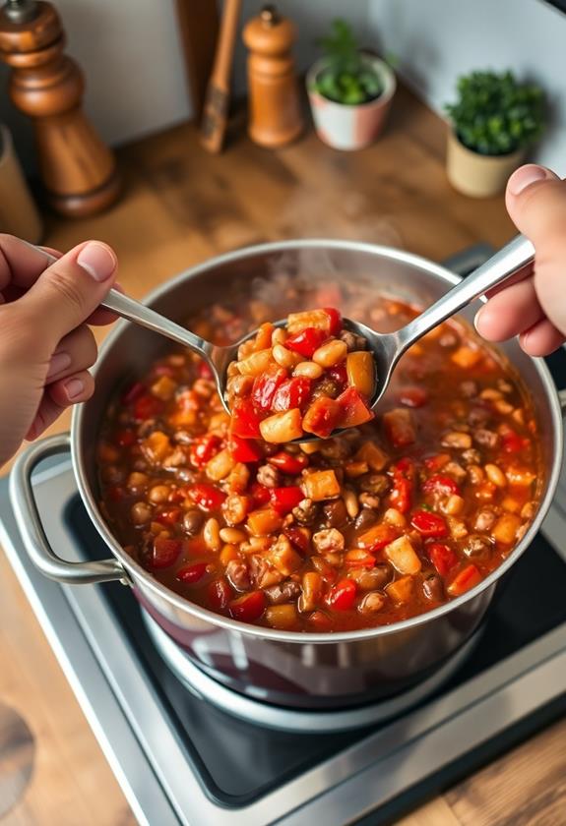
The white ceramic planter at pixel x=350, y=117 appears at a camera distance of 106.7 centimetres.
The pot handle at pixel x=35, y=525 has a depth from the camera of 70.9 centimetres.
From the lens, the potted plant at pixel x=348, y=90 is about 106.9 centimetres away.
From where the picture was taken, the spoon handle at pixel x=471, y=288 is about 69.8 centimetres away.
